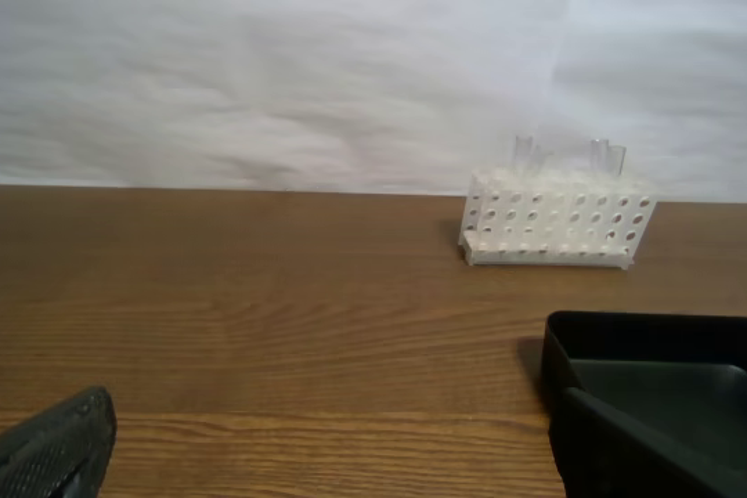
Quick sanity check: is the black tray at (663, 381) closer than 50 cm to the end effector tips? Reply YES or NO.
YES
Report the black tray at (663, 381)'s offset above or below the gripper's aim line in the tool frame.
down by 16.7 cm
